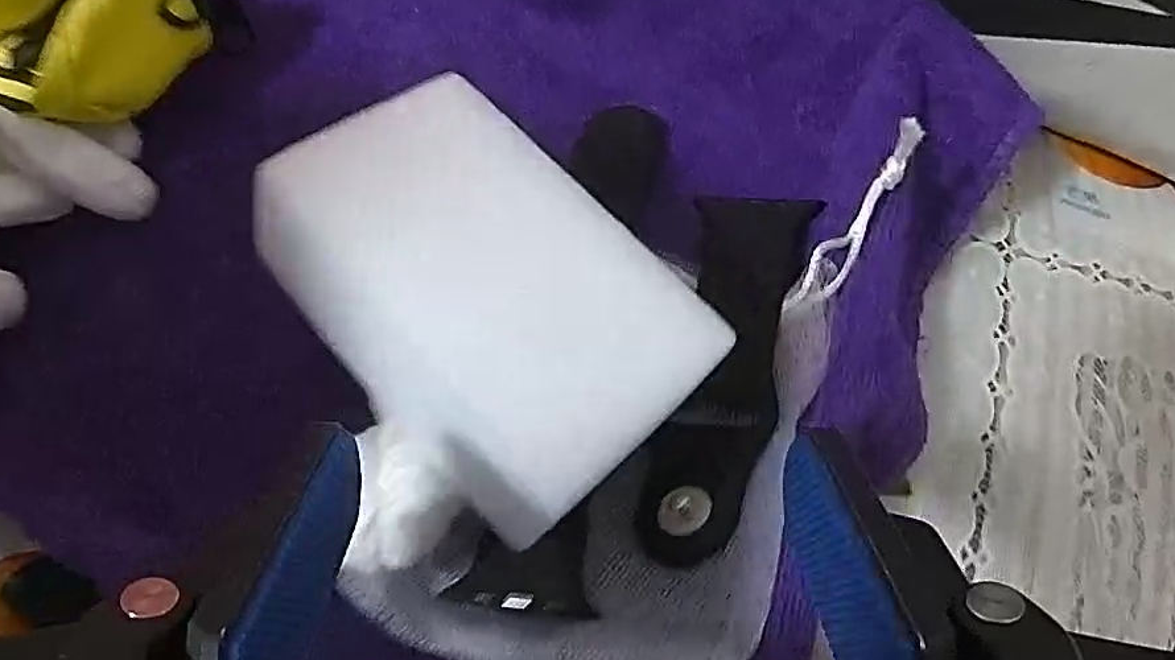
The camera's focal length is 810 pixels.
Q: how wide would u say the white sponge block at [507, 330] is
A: 5.6cm
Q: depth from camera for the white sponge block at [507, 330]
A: 14.0cm
